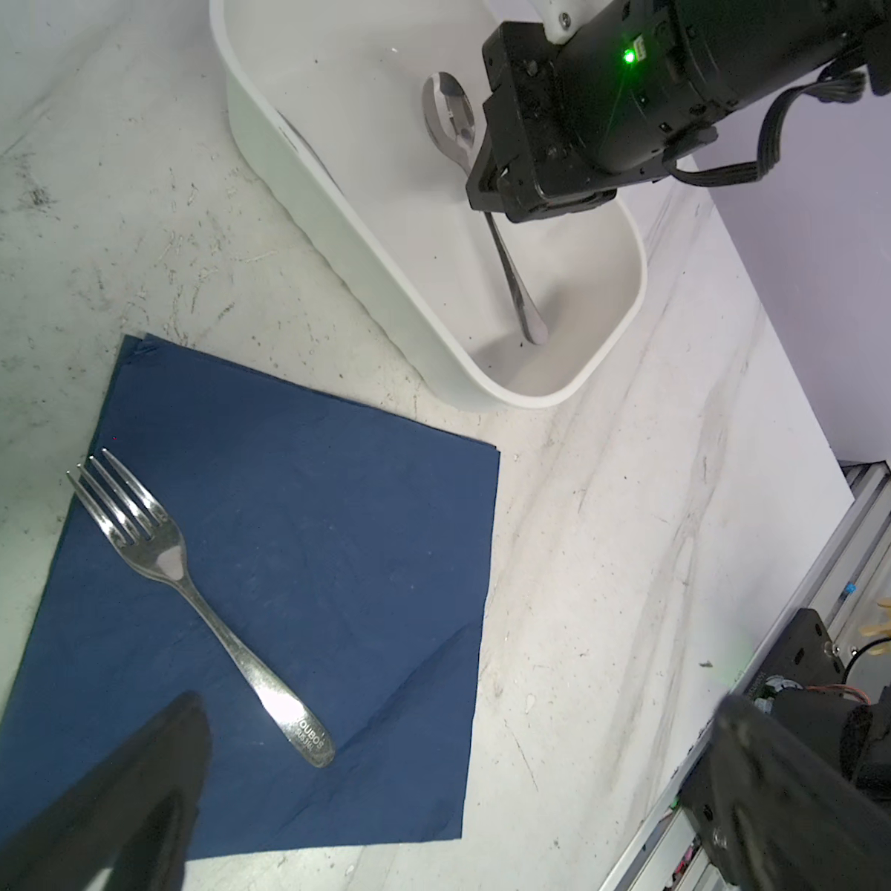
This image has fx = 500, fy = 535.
<question>If the image gets a direction arrow showing which way the fork @ (197, 595) must move to reach the gripper, does it point right or left?</question>
<answer>right</answer>
<question>In the camera image, if the gripper moves a little to the right, is it moving toward or away from the fork @ (197, 595)?</question>
<answer>away from</answer>
